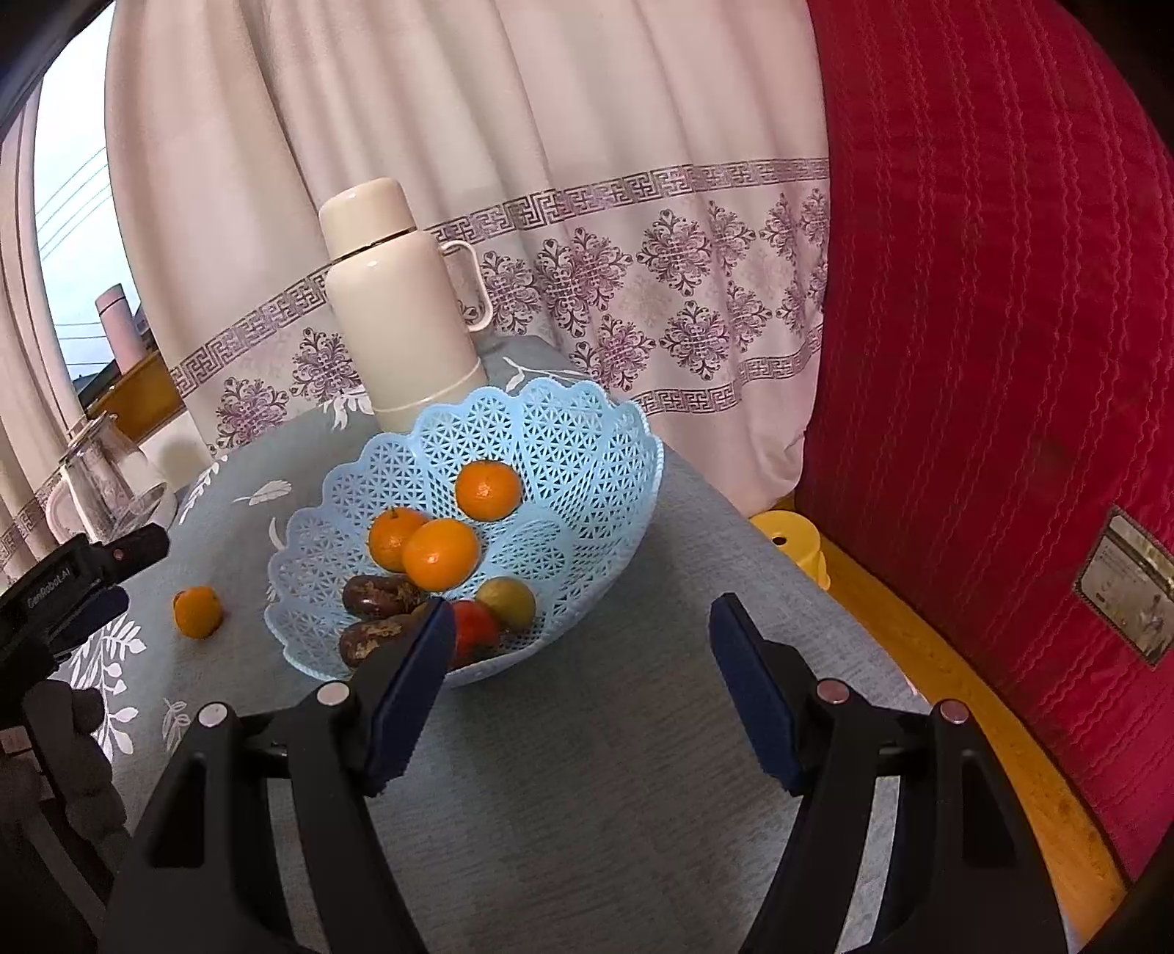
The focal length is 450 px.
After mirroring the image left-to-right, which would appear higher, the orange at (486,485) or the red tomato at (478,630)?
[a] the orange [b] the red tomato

a

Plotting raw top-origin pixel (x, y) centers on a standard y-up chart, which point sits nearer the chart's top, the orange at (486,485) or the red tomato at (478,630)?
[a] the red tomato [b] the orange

a

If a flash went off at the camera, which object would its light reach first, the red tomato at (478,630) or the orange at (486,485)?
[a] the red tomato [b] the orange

a

